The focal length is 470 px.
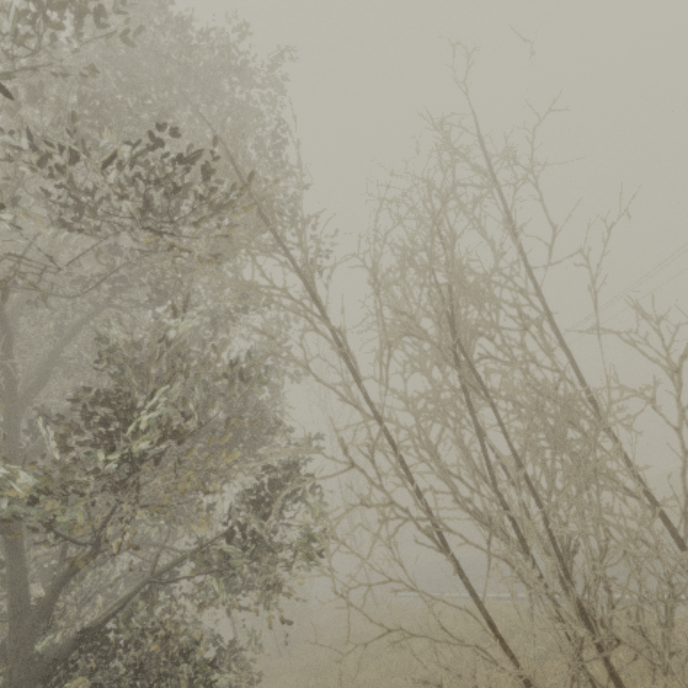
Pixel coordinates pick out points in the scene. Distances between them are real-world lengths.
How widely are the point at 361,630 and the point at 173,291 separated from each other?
1868 centimetres

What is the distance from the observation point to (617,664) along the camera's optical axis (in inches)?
399

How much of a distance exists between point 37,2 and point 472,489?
848 centimetres

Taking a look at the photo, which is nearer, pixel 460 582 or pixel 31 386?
pixel 31 386

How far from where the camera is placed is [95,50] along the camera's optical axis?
9.95m

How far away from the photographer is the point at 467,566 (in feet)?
96.0

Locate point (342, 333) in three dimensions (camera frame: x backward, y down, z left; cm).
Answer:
(-691, -19, 5)

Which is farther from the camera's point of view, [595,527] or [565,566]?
[595,527]

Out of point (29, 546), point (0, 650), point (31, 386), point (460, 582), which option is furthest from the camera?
point (460, 582)

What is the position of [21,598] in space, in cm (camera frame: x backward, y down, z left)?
(-794, 427, 550)

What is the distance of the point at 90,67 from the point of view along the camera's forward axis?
5.25m

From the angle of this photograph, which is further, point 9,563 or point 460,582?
point 460,582

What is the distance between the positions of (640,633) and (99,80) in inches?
528

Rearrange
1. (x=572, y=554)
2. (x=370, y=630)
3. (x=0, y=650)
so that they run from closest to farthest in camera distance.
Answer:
(x=572, y=554) → (x=0, y=650) → (x=370, y=630)

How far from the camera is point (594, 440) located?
682 cm

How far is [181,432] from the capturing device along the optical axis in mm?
6349

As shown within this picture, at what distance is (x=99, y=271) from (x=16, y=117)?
3197 mm

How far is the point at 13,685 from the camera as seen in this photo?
287 inches

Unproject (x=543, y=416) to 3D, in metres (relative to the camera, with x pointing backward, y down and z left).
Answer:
(-7.11, 1.01, -2.86)

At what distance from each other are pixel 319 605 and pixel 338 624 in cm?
1239

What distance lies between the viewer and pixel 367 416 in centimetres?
705

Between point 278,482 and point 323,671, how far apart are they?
38.1 ft

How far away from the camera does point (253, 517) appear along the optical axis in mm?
8768
